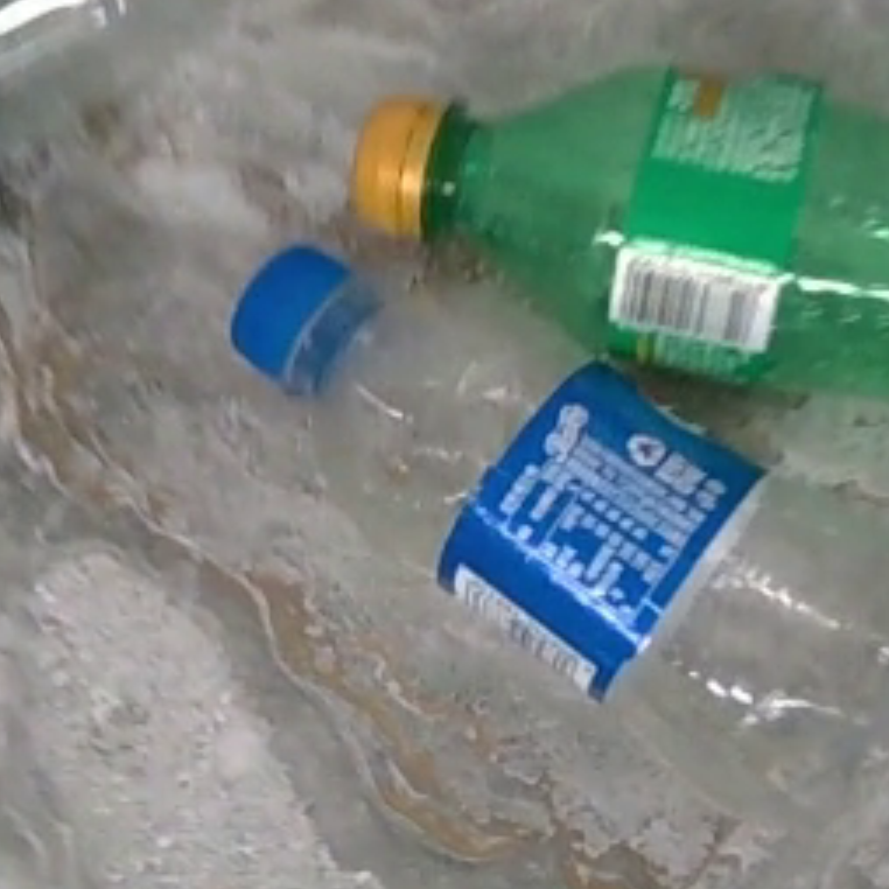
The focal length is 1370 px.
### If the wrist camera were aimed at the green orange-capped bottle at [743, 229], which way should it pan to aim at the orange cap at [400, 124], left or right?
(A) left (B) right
(A)

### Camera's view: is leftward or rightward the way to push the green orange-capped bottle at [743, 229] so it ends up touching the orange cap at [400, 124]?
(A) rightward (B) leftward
(B)

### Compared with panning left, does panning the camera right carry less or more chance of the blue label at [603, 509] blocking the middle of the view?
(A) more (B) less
(A)

